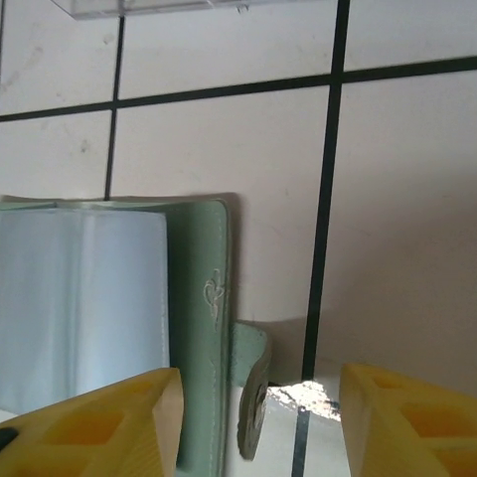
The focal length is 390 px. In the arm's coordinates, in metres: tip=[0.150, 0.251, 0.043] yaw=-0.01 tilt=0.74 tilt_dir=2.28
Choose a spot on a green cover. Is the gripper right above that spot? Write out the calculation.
Green cover: at (199, 252)
Going straight down, the gripper lands at: (315, 358)
Error right in the image ≈ -0.040 m
Error up in the image ≈ 0.035 m
Image right, in the arm's axes = (cos(yaw), sin(yaw)) = (cos(-0.01), sin(-0.01)) = (1.000, -0.010)
Image up, in the arm's axes = (-sin(yaw), cos(yaw)) = (0.010, 1.000)
Move = error right × image right + error up × image up = -0.040 × (1.000, -0.010) + 0.035 × (0.010, 1.000) = (-0.040, 0.035) m
New position = tip + move = (0.150, 0.251) + (-0.040, 0.035) = (0.110, 0.286) m
Length of the move = √((-0.040)² + 0.035²) = 0.053 m
Lined up (within 0.02 m)? 0.053 ≥ 0.02, so no
